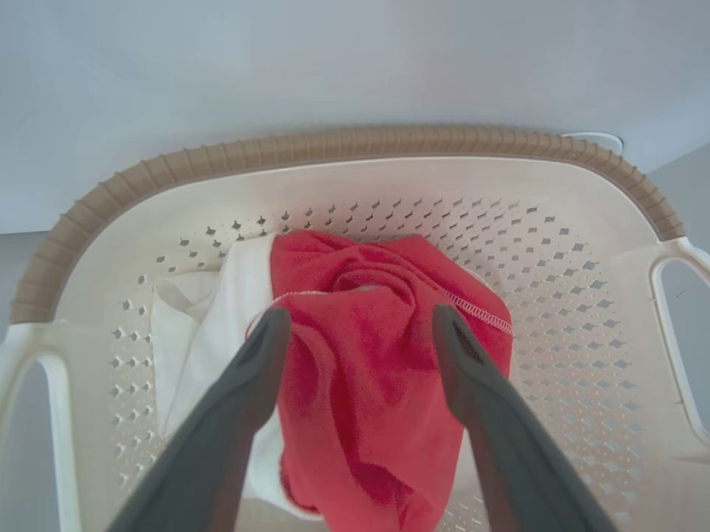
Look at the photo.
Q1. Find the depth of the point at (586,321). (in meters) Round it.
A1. about 0.23 m

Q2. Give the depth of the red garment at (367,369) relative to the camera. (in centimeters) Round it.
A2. about 13 cm

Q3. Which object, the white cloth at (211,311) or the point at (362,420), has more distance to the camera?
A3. the white cloth at (211,311)

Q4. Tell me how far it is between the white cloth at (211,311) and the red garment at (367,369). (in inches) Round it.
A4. about 5 in

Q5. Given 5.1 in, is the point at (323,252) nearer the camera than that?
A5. no

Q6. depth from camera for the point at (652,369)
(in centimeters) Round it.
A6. about 20 cm

